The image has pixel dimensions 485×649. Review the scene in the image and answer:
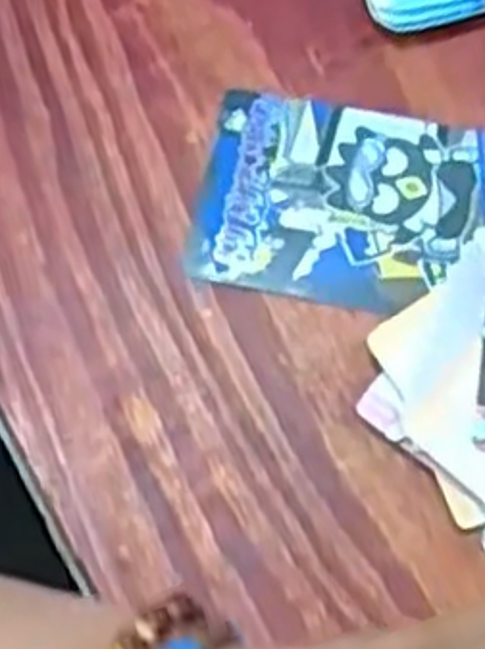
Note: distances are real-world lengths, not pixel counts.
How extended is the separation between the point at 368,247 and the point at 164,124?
2.91 inches

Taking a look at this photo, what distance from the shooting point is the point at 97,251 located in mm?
381

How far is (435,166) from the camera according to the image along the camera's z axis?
38.2 cm

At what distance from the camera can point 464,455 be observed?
0.345 meters

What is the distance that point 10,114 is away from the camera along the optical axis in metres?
0.402

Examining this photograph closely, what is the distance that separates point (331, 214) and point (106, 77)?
0.277 ft

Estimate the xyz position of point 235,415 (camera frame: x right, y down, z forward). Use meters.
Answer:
(-0.002, 0.026, 0.362)

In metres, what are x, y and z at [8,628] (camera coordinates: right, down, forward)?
(-0.049, 0.064, 0.274)

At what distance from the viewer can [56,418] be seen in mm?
366

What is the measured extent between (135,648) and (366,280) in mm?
147

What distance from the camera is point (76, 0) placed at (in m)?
0.411

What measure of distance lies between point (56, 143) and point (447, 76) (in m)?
0.121

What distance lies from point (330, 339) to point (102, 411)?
0.068m

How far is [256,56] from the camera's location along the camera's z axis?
402 millimetres

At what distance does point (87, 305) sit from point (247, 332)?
0.047m

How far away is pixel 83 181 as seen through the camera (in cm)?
38.8

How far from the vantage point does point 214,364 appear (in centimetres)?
36.7

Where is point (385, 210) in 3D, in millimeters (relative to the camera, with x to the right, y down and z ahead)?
(43, -34, 379)
